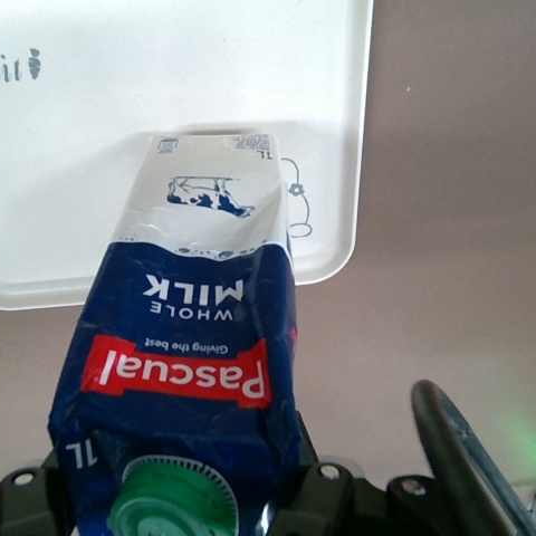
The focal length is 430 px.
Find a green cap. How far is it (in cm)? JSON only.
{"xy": [174, 499], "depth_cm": 9.4}
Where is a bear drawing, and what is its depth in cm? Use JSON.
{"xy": [296, 201], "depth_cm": 30.7}
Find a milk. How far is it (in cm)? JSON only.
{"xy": [188, 369], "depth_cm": 11.2}
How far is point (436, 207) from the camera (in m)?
0.31
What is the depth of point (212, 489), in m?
0.10
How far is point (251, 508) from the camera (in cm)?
10.0
